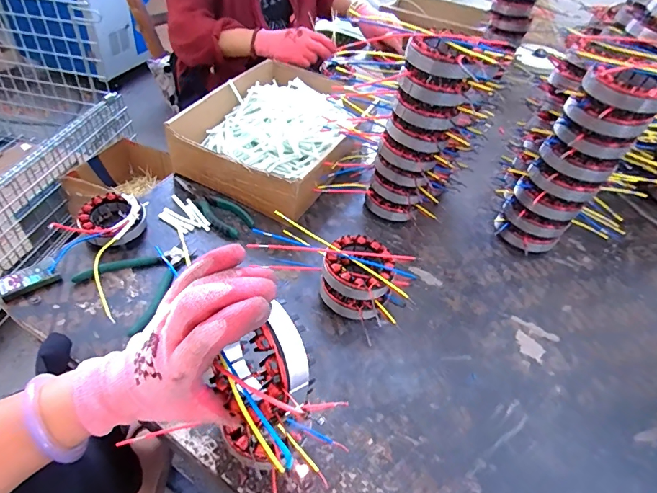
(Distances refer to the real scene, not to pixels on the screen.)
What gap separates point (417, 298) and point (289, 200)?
219mm

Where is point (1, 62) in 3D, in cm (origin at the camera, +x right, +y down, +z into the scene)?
(-111.4, -62.7, 125.2)

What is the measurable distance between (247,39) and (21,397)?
844 millimetres

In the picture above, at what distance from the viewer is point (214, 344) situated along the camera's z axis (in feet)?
0.740

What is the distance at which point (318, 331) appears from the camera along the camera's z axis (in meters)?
0.497

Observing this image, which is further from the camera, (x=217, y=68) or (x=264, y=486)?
(x=217, y=68)

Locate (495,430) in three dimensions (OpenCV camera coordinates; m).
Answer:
(0.171, 0.191, 0.450)

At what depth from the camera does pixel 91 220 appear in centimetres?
54.4

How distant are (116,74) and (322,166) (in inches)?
67.95

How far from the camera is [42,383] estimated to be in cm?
28.1

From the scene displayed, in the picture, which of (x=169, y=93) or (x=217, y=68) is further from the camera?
(x=169, y=93)

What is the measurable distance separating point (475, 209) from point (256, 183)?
0.369m

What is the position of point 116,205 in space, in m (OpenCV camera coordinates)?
(-0.309, -0.060, 0.557)

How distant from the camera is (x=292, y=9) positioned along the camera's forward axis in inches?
42.25

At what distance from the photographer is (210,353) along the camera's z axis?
0.754 ft

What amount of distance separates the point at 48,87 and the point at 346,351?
1.330 meters

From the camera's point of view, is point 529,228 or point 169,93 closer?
point 529,228

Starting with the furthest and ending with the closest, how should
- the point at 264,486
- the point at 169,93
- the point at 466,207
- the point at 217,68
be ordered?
1. the point at 169,93
2. the point at 217,68
3. the point at 466,207
4. the point at 264,486

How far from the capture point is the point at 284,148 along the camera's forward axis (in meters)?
0.674

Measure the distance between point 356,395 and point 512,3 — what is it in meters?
0.935

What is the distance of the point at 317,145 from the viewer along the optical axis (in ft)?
2.274

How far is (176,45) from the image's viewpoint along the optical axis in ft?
3.253

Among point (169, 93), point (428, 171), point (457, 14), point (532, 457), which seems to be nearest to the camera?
point (532, 457)
